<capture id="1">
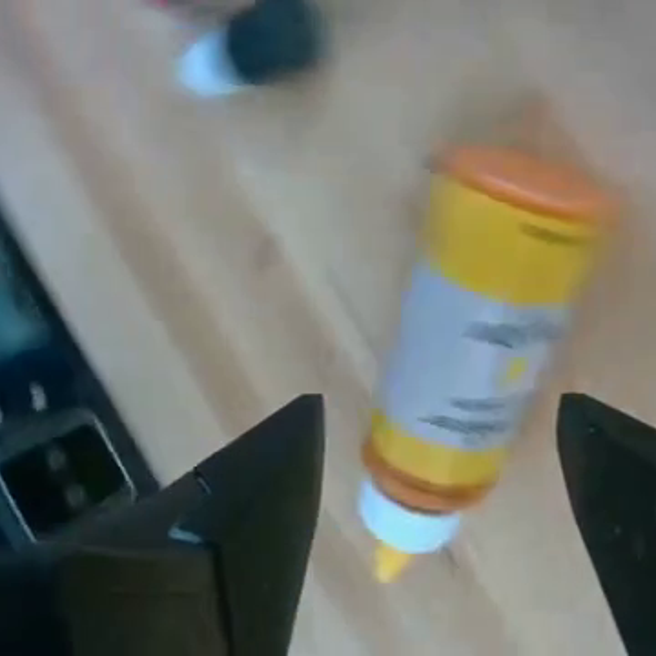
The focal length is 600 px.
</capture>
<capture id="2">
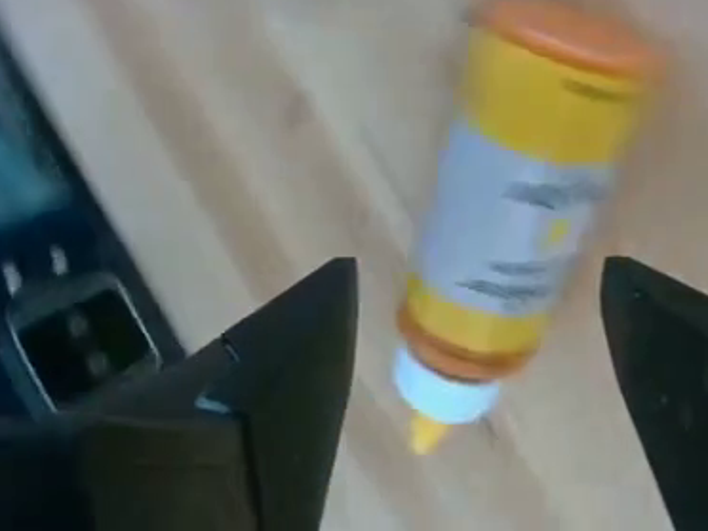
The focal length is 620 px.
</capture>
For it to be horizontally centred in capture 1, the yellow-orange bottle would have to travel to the left.
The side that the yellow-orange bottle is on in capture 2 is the right.
